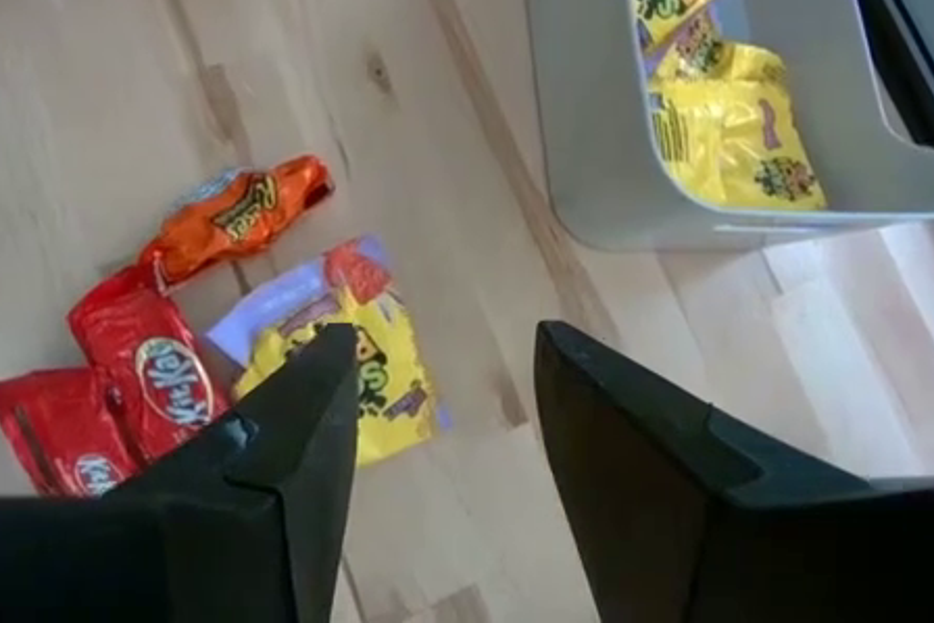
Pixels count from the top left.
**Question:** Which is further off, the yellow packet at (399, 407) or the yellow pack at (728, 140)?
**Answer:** The yellow pack

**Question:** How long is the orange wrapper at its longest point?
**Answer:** About 6.9 cm

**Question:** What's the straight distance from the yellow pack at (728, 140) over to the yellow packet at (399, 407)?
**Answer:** About 18.7 cm

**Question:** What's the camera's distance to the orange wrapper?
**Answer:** About 24.1 cm

